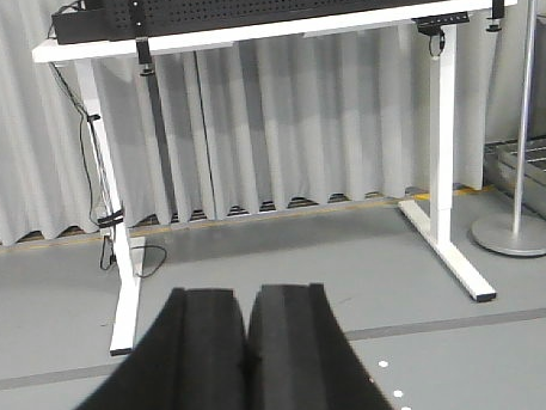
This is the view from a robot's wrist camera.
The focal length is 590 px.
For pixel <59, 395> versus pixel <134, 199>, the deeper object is pixel <134, 199>.
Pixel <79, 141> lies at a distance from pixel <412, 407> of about 1.47 m.
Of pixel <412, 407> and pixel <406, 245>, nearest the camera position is pixel <412, 407>.
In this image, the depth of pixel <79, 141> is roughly 2.16 m.
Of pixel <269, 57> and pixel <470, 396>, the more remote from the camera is pixel <269, 57>.
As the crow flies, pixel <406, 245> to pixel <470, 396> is 0.73 m.
